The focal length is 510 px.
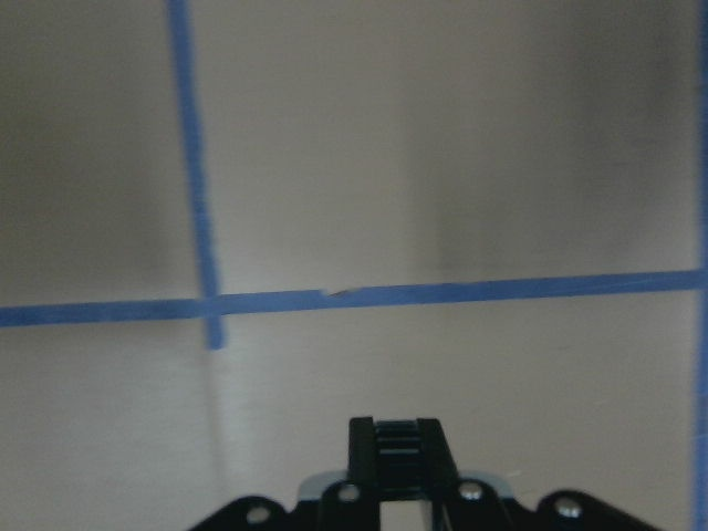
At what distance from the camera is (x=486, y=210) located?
24.8 centimetres

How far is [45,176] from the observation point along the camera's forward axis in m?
0.239

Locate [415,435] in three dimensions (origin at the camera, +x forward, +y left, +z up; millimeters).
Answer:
(146, -17, -48)

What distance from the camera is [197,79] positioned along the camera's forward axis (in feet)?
0.769

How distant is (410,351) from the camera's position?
258mm

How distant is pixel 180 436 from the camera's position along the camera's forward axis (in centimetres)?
26.1

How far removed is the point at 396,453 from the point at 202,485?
171mm

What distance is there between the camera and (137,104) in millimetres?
235

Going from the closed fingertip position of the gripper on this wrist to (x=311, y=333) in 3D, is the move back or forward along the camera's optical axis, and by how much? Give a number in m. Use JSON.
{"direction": "forward", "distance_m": 0.095}

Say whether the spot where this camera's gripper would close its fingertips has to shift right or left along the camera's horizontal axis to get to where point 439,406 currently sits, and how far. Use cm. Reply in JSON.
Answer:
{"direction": "right", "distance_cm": 3.1}

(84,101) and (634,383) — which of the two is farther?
(634,383)

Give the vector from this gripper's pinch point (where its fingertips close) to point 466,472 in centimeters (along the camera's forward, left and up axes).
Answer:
(10.8, -4.5, -5.0)

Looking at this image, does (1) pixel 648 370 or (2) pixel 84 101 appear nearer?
(2) pixel 84 101

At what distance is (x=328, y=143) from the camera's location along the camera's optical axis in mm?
241

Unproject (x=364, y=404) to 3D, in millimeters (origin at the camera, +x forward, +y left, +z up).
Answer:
(261, -4, -71)

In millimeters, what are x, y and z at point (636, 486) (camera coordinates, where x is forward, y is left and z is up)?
(273, -149, -118)

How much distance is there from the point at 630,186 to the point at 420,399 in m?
0.146

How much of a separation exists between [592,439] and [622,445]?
1.7 centimetres

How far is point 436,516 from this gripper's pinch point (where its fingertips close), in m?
0.044

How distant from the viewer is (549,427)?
0.266 meters

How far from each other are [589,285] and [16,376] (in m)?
0.288

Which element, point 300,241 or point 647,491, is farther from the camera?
point 647,491

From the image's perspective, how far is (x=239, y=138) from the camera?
239mm

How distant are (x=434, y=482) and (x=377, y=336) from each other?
13.7 centimetres

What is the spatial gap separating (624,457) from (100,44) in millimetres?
328
